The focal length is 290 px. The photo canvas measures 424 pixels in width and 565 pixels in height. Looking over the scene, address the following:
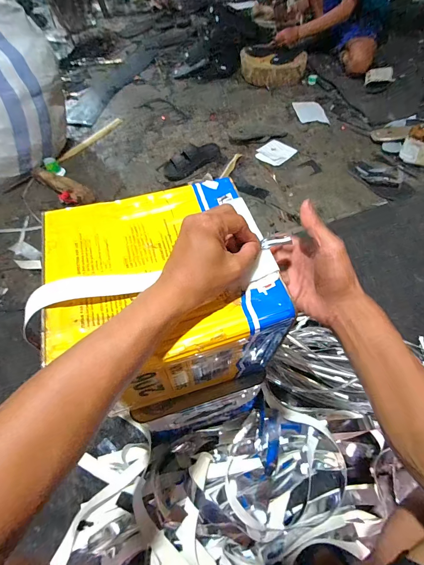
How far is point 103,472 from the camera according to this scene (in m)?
0.63

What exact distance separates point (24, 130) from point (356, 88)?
150.7 cm

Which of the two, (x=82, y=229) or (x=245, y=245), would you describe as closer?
(x=245, y=245)

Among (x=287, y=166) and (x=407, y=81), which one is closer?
(x=287, y=166)

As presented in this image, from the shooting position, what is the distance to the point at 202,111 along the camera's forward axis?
1453 mm

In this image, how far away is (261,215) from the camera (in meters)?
1.04

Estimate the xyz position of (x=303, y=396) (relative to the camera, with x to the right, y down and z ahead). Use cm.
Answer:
(22.0, 27.5, 70.4)

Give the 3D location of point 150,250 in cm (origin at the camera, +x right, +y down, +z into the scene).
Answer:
(-7.7, -4.0, 37.1)

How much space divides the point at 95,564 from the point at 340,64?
2096 millimetres

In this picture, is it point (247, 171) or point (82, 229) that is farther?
point (247, 171)

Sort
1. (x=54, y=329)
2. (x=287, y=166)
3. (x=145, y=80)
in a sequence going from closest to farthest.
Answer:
1. (x=54, y=329)
2. (x=287, y=166)
3. (x=145, y=80)

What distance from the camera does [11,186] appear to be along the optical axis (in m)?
1.13

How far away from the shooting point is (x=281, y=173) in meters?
1.17

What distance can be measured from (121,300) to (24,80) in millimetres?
1081

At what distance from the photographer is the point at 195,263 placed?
28.3cm

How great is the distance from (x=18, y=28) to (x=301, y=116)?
1.10m

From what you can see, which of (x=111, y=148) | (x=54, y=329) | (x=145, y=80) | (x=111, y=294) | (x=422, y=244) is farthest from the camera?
(x=145, y=80)

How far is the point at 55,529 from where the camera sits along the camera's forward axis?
58.6 cm

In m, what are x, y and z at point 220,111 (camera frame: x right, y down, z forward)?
(0.044, -0.844, 1.443)

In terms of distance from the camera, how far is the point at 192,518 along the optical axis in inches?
20.22

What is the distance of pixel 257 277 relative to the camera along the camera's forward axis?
13.26 inches

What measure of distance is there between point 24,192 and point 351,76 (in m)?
1.61

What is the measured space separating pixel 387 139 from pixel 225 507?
1344 millimetres
